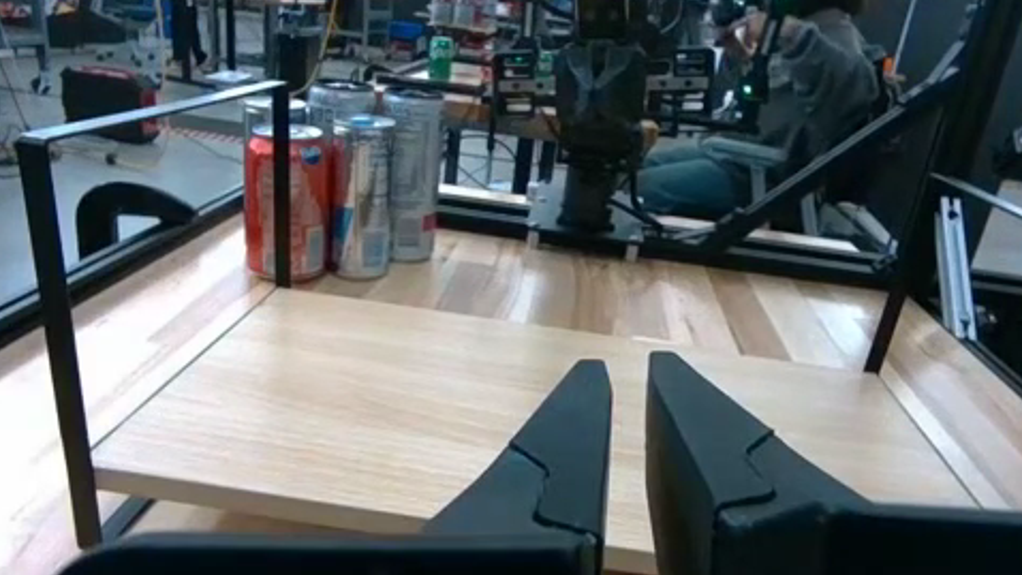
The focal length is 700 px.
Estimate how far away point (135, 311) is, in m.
0.504
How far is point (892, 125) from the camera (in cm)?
71.3
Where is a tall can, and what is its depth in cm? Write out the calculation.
Pixel: (409, 105)
Edges: (413, 90), (413, 259)
Size in pixels = 259 - 90 = 169 px
Physical size ~ 15.7 cm
Distance from the camera = focal length * physical size / size in pixels = 700 * 15.7 / 169 = 65.0 cm
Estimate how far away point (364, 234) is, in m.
0.592
